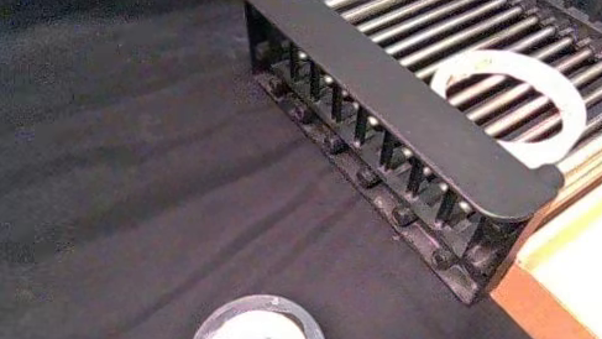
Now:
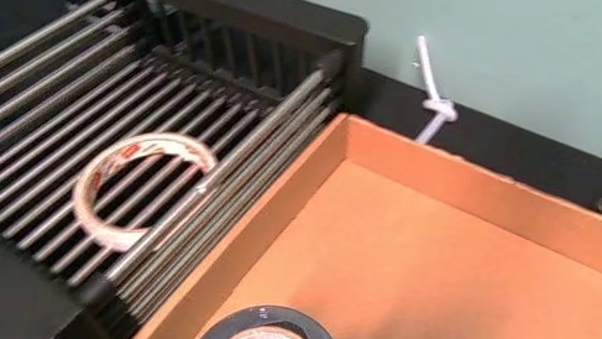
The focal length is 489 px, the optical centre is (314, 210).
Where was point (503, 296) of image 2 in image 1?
out of view
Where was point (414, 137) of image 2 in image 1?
out of view
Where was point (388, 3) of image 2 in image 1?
out of view
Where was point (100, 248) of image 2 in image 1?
hidden
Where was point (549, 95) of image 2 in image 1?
out of view
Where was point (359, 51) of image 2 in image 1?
out of view
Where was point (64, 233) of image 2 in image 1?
hidden
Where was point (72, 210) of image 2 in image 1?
hidden
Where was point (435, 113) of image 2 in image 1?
out of view
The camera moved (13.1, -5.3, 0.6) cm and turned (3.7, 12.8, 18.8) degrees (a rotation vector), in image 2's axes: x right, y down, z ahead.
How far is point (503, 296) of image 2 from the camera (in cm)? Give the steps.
Same point in image 1: out of view, so can't triangulate
Depth by eye ≈ 27.6 cm
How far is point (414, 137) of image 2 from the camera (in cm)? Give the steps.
Same point in image 1: out of view, so can't triangulate
Depth by eye ≈ 36.2 cm
